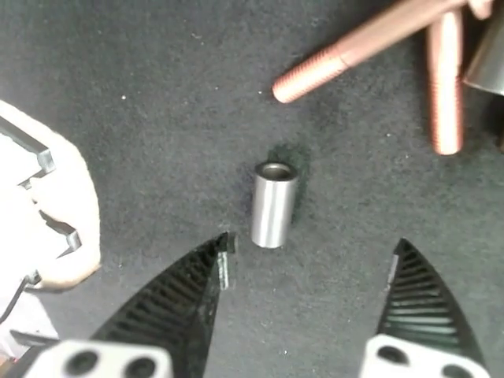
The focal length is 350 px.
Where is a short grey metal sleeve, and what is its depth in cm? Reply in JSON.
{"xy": [275, 203], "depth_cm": 14.3}
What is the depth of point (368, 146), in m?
0.138
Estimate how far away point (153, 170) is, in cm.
17.5
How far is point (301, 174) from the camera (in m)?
0.152
